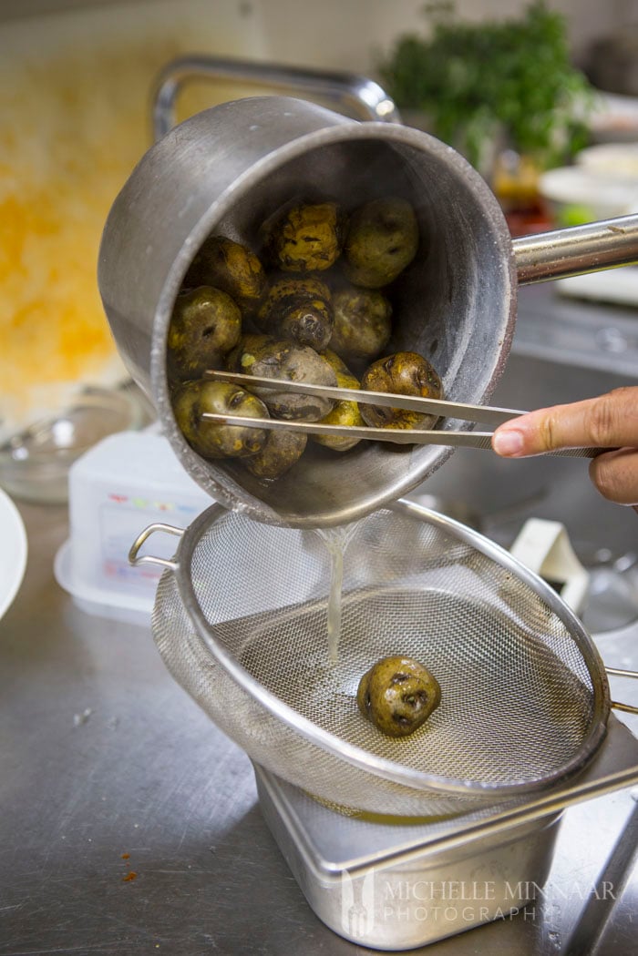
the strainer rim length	20.9 cm
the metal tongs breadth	2.3 cm
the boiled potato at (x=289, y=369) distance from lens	67.8 cm
